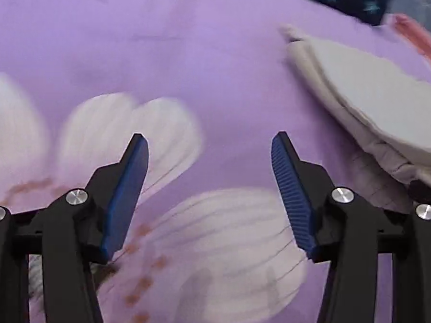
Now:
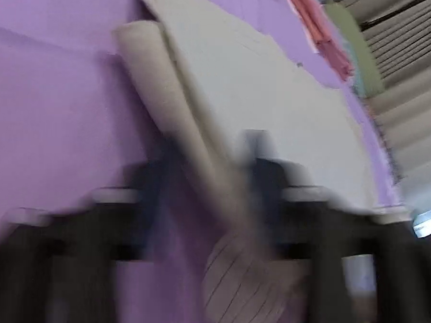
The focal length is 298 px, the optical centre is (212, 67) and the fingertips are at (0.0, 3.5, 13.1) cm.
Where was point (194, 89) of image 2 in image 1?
[332, 85]
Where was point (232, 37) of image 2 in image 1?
[354, 57]
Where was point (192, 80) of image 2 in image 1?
[330, 80]
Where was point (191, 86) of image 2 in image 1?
[330, 83]
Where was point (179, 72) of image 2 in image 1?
[322, 76]
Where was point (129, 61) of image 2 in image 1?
[296, 66]
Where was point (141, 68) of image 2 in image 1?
[303, 70]
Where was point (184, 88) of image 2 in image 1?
[326, 84]
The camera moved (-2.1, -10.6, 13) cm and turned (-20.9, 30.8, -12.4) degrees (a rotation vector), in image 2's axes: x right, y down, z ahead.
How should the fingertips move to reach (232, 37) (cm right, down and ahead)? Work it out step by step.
In image 1: (354, 57)
Lens distortion: noticeable, but triangulation still works here
Without the rotation = (354, 57) rotated by (20.9, -30.8, 12.4) degrees = (198, -40)
Parallax in y = -40 - 37 = -77 px
Pixels from centre = -40 - 67 = -107 px
Depth = (focal length · move down - pixels from centre · move ahead) / parallax = (298 · (-10.6) - (-107) · 13) / (-77) = (-3158.8 - (-1391)) / (-77) = -1767.8 / (-77) = 23.0 cm
Right of the camera = (x - centre x) · depth / focal length = (232 - 212) · 23.0 / 298 = 1.5 cm
Down from the camera = (y - centre y) · depth / focal length = (37 - 67) · 23.0 / 298 = -2.3 cm
Offset = (right, down, depth) - fingertips = (1.5, -2.3, 23.0) - (0.0, 3.5, 13.1) = (1.5, -5.8, 9.9) cm
Between the fingers? no
